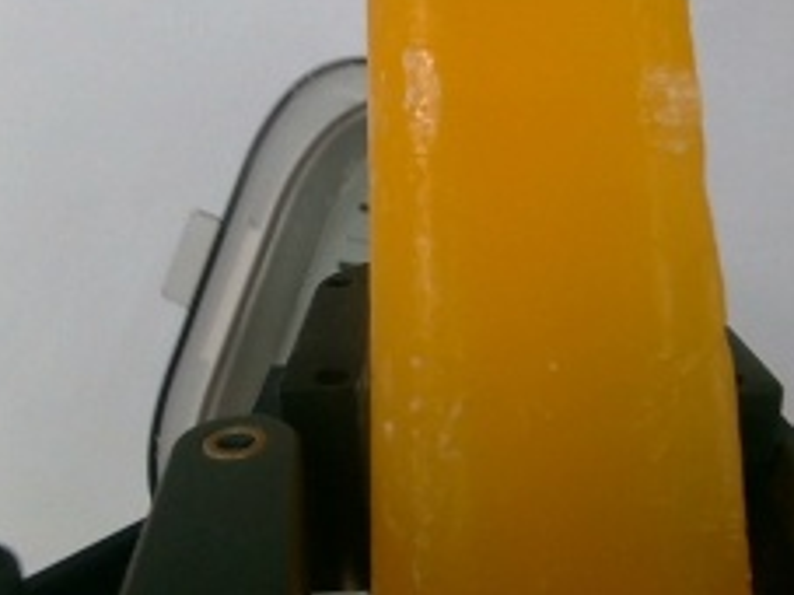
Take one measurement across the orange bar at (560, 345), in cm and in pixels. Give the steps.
Physical size ≈ 3.5 cm
Edges: (371, 348), (724, 343)
Size in pixels = sqrt((724 - 371)^2 + (348 - 343)^2) = 353 px
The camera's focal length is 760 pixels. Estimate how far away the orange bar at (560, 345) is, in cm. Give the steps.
Depth = focal length * physical size / size in pixels = 760 * 3.5 / 353 = 7.5 cm
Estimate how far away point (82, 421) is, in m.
0.22
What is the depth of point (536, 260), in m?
0.07
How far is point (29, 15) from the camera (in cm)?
24.9
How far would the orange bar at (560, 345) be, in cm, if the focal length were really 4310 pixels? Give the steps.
Depth = focal length * physical size / size in pixels = 4310 * 3.5 / 353 = 42.7 cm
